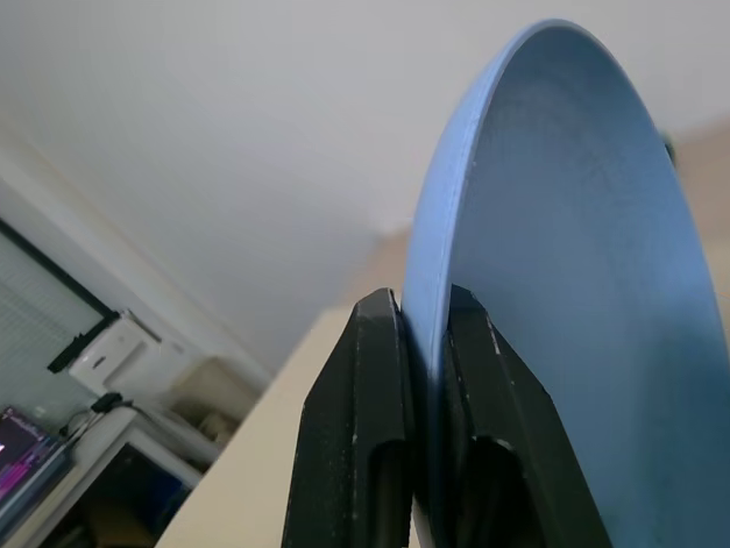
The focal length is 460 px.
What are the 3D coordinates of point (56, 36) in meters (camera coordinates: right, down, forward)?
(-0.603, -0.465, 0.880)

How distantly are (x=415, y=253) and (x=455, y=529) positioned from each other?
43mm

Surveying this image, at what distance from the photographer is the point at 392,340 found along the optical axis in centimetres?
7.1

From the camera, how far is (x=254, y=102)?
0.797m

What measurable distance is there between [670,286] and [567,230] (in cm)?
6.6

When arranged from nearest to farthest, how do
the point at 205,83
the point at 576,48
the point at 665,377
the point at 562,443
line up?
the point at 562,443, the point at 576,48, the point at 665,377, the point at 205,83

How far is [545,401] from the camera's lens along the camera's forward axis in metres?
0.064

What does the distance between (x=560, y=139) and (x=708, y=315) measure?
103 mm

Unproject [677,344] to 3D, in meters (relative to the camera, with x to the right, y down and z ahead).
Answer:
(0.129, 0.029, 0.189)

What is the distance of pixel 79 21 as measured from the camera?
2.720 feet

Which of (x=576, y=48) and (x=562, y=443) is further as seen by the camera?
(x=576, y=48)

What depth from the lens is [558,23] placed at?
0.375 feet

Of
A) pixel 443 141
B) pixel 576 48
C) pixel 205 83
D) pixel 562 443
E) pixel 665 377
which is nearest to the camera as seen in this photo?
pixel 562 443

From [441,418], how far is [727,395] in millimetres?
173

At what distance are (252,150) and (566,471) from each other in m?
0.889

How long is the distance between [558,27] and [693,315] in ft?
0.456

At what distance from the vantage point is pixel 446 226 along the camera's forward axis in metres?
0.073

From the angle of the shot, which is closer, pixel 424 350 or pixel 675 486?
pixel 424 350

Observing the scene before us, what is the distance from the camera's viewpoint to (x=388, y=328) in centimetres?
7.3

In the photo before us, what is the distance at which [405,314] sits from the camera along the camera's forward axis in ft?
0.256

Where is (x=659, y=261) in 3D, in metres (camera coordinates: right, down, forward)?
(0.125, -0.005, 0.194)

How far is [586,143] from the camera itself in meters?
0.166

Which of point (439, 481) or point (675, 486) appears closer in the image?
point (439, 481)
